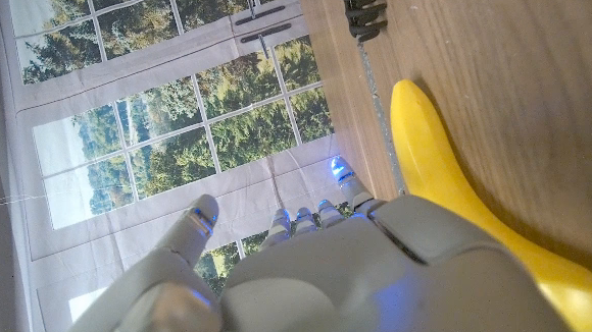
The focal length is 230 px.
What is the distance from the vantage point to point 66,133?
538 mm

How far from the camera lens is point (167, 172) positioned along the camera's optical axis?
52.7 centimetres

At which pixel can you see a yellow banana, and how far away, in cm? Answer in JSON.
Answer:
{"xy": [452, 190], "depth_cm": 14.9}

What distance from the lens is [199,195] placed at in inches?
20.52

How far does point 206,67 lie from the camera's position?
1.823 feet

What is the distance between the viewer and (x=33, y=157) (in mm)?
529

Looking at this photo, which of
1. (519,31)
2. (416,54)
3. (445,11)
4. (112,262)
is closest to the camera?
(519,31)

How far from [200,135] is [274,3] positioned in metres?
0.344

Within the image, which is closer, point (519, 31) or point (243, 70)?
point (519, 31)

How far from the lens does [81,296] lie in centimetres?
49.7

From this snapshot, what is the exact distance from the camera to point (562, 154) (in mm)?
102

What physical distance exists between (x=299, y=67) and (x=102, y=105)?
47.8 centimetres

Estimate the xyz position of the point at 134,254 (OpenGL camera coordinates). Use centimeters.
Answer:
(-36.7, -18.4, -50.7)

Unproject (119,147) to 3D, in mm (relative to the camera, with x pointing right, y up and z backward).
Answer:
(-414, 40, -534)

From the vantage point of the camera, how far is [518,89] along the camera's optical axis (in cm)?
11.4

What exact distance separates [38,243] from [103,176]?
0.642 ft

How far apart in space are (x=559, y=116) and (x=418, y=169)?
7.2 centimetres

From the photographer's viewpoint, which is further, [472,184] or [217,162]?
[217,162]

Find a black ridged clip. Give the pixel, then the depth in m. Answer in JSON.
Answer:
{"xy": [365, 9], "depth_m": 0.208}
